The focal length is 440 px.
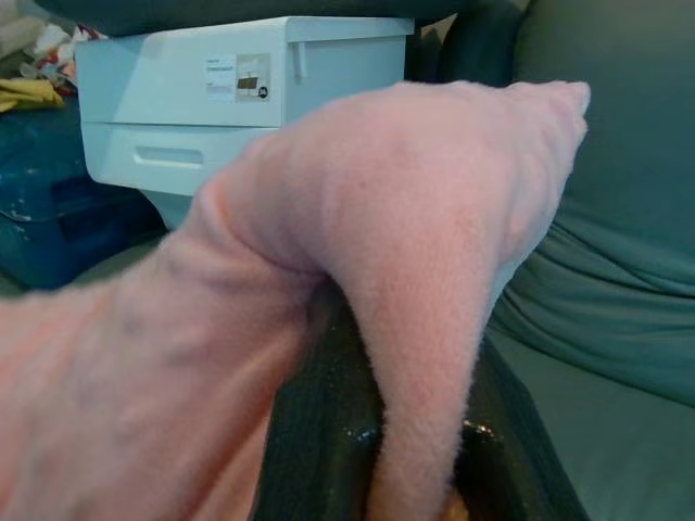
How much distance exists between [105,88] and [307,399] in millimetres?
655

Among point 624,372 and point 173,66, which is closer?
point 173,66

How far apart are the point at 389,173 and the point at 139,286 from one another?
0.08 m

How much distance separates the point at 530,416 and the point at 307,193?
0.05 metres

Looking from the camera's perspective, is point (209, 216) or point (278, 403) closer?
point (278, 403)

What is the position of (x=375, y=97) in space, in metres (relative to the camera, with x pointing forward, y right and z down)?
(0.086, 0.005, -0.031)

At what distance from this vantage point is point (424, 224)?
0.06 metres

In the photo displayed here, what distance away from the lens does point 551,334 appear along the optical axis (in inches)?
27.21

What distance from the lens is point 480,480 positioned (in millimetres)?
57

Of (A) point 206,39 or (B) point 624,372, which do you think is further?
(B) point 624,372

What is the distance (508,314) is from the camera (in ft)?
2.42

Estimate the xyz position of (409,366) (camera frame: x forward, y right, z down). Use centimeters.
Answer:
(5.9, 0.8, 1.5)

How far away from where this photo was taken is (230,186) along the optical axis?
104mm

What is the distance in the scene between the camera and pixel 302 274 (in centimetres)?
9.5

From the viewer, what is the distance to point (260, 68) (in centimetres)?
47.4

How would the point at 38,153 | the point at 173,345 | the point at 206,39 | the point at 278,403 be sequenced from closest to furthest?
1. the point at 278,403
2. the point at 173,345
3. the point at 206,39
4. the point at 38,153

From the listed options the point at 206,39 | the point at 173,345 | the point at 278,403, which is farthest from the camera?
the point at 206,39

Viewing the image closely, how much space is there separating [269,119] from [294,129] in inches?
16.31

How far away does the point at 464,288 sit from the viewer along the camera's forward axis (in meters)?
0.06

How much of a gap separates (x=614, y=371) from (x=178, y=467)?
0.71 metres

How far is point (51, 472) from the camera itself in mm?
104

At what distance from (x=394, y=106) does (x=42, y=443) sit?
113 millimetres

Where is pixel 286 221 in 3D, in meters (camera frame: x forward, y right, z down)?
(0.085, -0.012, -0.007)
